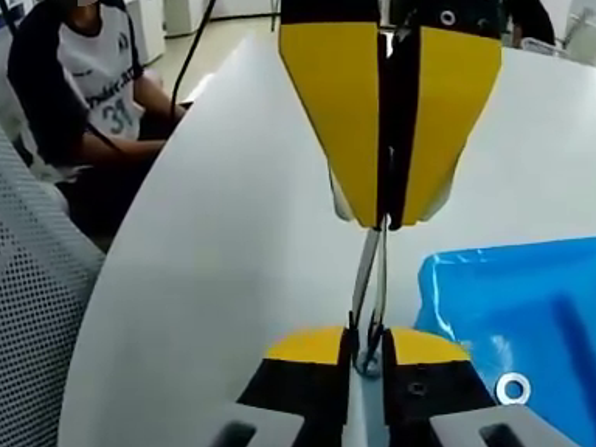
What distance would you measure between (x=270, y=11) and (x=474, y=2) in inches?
175.94

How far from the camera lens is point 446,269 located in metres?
0.130

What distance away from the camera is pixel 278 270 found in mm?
198

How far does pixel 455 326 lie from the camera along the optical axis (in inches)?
6.17

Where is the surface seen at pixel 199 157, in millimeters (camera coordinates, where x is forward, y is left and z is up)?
(287, 91, 57)

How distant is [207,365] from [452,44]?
17.3 centimetres

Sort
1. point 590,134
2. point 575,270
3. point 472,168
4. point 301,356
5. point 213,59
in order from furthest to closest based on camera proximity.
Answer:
point 213,59 > point 590,134 > point 472,168 > point 575,270 > point 301,356

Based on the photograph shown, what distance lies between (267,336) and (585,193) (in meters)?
0.295

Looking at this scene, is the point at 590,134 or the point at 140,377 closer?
the point at 140,377

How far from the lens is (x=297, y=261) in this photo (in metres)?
0.202

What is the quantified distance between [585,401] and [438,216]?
0.162 meters

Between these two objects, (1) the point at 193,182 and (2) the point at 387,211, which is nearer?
(2) the point at 387,211

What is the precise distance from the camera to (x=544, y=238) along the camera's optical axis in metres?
0.191

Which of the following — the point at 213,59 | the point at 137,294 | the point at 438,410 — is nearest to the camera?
the point at 438,410

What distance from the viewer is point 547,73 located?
17.23 inches

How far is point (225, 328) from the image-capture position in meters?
0.173

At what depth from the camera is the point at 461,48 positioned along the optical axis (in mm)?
57

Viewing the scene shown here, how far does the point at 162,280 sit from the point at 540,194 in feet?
0.975

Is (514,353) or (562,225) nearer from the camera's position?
(514,353)

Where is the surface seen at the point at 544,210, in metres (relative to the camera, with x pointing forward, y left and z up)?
(0.210, -0.195, 0.005)

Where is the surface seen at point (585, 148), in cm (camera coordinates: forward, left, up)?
(26.6, -33.0, 7.9)

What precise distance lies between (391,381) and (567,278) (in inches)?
5.61

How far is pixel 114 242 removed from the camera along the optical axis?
22.0 cm
